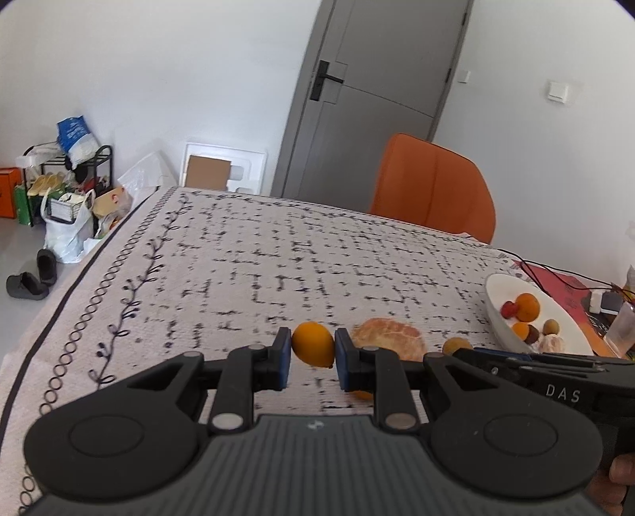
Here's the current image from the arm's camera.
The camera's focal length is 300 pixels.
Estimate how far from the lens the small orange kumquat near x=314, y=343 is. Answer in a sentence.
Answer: The small orange kumquat near x=314, y=343 has a depth from the camera of 131 millimeters.
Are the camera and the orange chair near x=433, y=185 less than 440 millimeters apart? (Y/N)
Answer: N
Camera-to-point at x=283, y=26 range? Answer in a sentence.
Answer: The distance from the camera to the point at x=283, y=26 comes out to 1149 millimeters.
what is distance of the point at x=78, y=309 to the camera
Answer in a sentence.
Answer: The point at x=78, y=309 appears at a camera distance of 177 millimeters.
